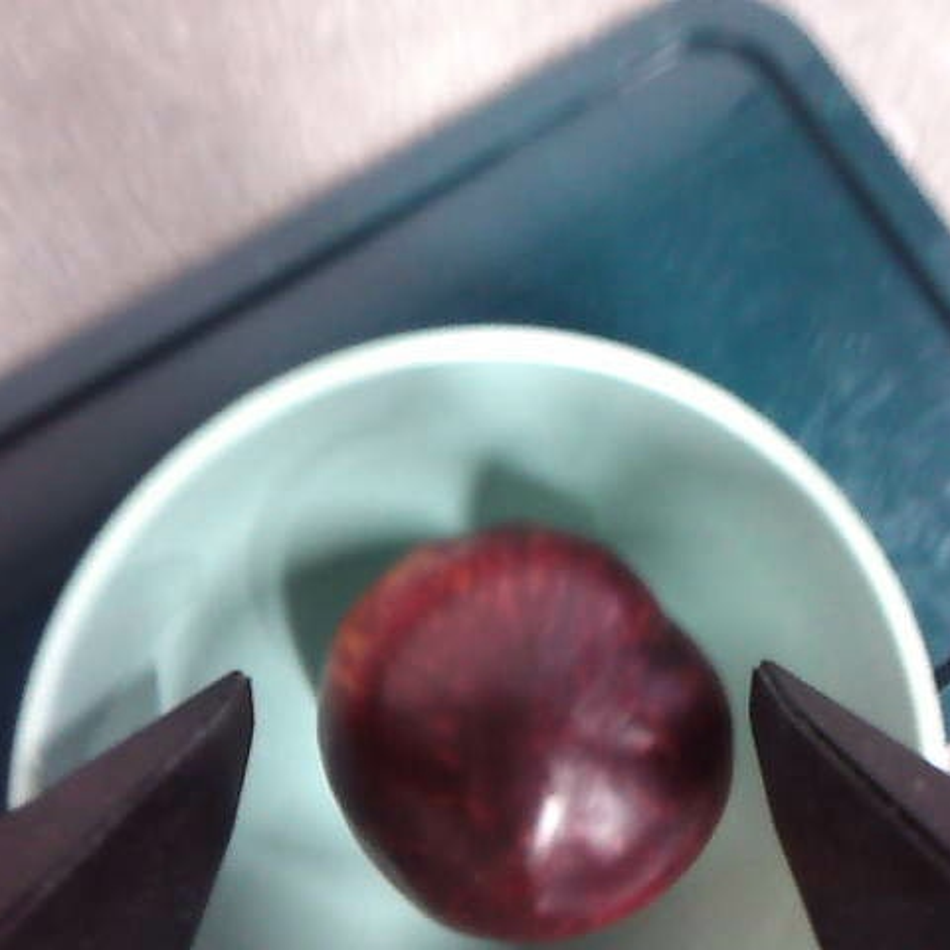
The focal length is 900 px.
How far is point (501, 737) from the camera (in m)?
0.113
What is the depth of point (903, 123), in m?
0.210
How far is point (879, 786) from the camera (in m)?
0.088
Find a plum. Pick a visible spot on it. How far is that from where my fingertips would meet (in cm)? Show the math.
Where the fingertips would meet: pixel (512, 691), depth ≈ 12.3 cm
Plum: pixel (529, 757), depth ≈ 11.2 cm
Forward = object depth - fingertip depth = 11.2 - 12.3 = -1.1 cm
Right of the fingertips ≈ 0.2 cm
Down from the fingertips ≈ 0.6 cm
Distance = √(forward² + right² + down²) = √((-1.1)² + 0.2² + 0.6²) = 1.3 cm
